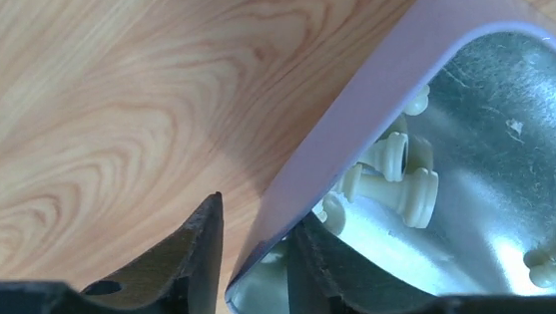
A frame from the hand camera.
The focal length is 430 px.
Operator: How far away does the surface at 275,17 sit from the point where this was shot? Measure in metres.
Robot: 0.135 m.
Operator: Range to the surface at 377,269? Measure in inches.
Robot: 3.4 in.
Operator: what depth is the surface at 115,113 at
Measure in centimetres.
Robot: 16.8 cm.
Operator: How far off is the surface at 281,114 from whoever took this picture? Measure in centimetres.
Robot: 15.4 cm.
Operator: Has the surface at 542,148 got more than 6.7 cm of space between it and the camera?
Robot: Yes.
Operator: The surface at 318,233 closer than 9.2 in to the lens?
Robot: Yes.
